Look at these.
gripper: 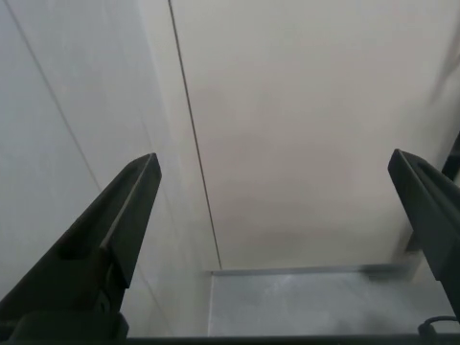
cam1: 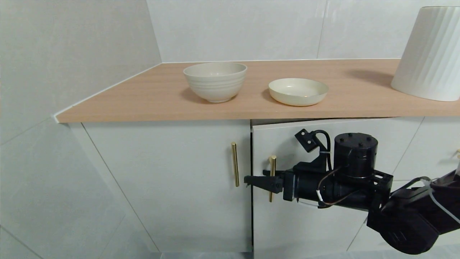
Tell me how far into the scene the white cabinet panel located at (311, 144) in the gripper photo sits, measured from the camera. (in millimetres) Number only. 492
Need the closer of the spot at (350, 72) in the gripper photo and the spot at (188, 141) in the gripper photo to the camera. spot at (350, 72) in the gripper photo
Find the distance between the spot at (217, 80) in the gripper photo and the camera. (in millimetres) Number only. 435
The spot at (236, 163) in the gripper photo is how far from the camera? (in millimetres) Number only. 525
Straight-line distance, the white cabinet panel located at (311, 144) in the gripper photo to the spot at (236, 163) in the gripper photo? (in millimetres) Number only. 128
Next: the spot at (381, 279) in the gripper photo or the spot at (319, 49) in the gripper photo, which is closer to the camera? spot at (319, 49) in the gripper photo
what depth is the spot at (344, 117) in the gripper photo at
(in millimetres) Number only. 458
